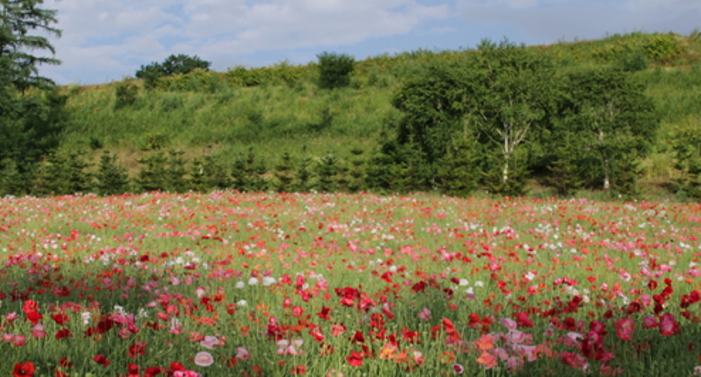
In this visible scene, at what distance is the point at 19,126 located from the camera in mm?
27289

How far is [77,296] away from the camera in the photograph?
4.14 m

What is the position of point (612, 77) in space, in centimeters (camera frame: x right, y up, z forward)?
(784, 329, 2090)

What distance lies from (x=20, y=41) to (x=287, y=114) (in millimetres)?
12104

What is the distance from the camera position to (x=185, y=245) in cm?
756

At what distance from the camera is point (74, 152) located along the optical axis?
25.8 meters

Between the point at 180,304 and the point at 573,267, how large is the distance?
153 inches

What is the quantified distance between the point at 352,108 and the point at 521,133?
12073 millimetres

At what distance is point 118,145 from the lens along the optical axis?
3036 centimetres

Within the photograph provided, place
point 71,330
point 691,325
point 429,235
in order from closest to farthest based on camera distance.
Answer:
point 71,330 < point 691,325 < point 429,235

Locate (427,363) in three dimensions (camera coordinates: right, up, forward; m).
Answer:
(0.34, -0.78, 2.93)

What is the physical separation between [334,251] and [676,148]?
64.8 feet

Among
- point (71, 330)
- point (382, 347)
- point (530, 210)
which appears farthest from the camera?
point (530, 210)

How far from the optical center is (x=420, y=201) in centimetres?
1339

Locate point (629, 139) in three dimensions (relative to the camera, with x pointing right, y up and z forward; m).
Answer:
(8.11, 1.37, 20.15)

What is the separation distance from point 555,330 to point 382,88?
103 ft

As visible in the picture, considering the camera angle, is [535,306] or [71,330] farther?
[535,306]

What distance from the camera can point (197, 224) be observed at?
949cm

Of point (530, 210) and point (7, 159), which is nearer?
point (530, 210)

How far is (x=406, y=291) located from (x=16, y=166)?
22.4 m

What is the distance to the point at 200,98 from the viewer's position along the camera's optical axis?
34780mm

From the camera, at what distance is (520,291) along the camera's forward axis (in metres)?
4.83

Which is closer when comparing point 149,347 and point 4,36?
point 149,347
